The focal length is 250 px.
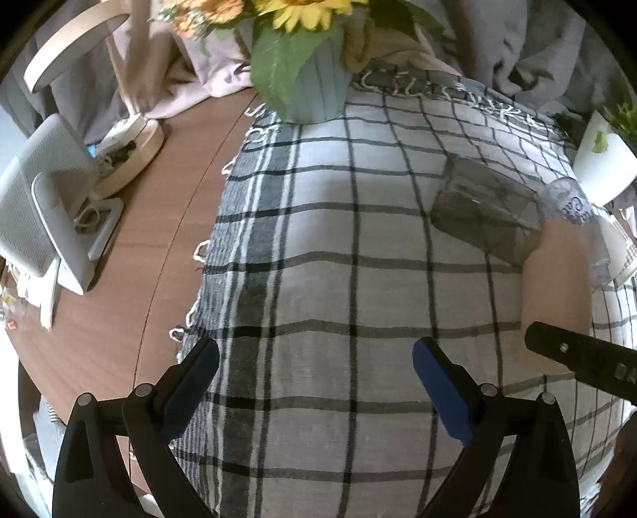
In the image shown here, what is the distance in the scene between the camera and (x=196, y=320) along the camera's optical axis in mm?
176

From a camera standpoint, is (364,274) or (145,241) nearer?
(364,274)

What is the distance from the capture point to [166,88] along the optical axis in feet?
1.124

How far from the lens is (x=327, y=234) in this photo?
198 mm

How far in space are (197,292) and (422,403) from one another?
195 mm

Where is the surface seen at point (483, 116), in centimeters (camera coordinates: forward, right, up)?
(28.0, 28.7, 26.1)

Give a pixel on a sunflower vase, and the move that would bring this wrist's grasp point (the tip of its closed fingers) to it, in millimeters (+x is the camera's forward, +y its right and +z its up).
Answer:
(307, 80), offset (79, -9, 244)

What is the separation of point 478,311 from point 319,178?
18.7 centimetres

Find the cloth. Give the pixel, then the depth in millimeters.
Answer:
(319,239), 196 millimeters

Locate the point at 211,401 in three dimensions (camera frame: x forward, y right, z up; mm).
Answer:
(148, -76, -96)

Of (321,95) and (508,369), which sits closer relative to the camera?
(508,369)

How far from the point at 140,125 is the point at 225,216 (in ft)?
1.003

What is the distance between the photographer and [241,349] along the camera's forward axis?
6.45 inches

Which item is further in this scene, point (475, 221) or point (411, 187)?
point (411, 187)

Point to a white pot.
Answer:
(601, 159)

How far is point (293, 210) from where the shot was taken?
0.697 ft

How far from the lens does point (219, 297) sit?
18.2cm

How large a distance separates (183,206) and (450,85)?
0.459m

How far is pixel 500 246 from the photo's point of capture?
0.534ft

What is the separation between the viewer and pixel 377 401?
14.2cm
